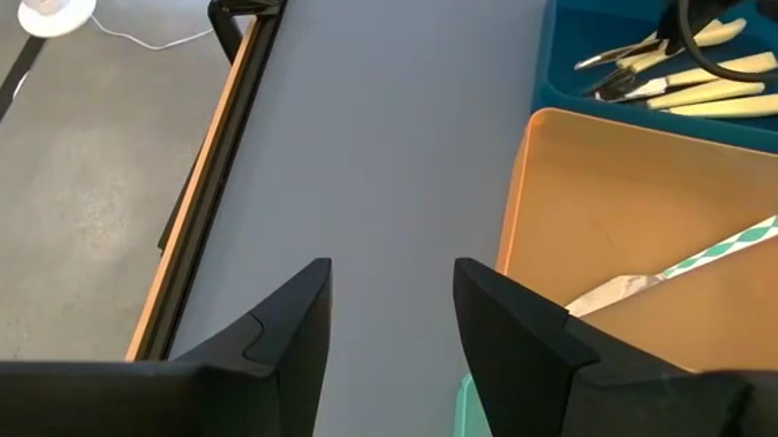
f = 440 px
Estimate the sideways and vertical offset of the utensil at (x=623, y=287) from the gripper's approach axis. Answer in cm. 21.6 cm to the right; 13.6 cm down
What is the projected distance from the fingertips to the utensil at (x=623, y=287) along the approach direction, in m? roughly 0.218 m
